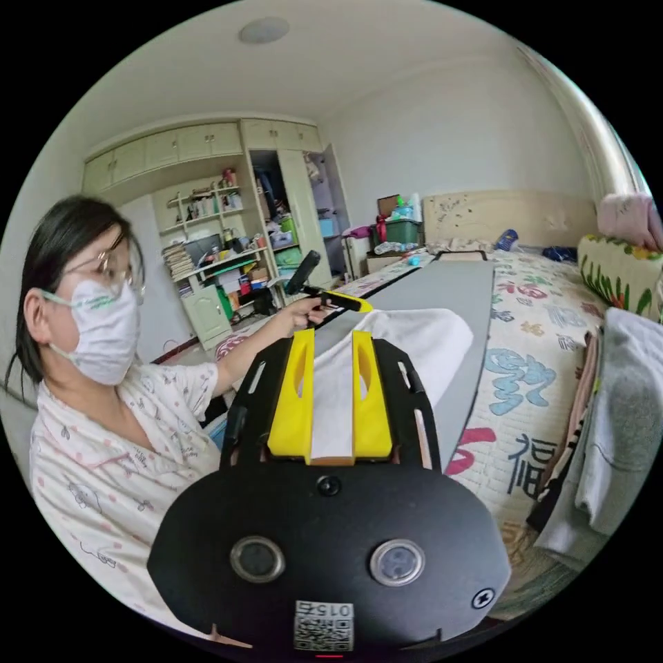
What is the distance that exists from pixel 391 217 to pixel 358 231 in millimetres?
595

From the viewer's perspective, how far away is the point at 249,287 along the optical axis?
309.7 cm

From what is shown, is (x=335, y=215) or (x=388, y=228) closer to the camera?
(x=388, y=228)

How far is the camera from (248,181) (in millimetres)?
2419

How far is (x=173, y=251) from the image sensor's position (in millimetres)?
1994

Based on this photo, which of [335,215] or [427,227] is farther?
[335,215]

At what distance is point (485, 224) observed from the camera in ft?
5.703

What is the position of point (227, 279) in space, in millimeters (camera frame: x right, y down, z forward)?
(-1676, -896, 2826)

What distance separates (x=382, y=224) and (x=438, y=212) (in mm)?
823

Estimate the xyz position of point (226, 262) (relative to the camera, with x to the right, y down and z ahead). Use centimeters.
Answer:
(-166.4, -114.8, 273.3)

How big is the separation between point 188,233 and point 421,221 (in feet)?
12.210

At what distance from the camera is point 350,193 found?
2.946 m

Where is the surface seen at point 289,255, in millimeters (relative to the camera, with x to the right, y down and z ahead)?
(-714, -1368, 3180)

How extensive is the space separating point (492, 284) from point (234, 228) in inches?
146.07

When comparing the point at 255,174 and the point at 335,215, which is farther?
the point at 335,215

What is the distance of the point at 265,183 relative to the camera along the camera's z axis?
2578 millimetres

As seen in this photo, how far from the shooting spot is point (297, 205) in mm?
2894

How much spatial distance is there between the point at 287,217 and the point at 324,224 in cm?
81.1

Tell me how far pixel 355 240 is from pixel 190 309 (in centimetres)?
269.7

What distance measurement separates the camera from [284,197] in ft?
9.491

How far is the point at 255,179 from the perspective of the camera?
8.170 ft
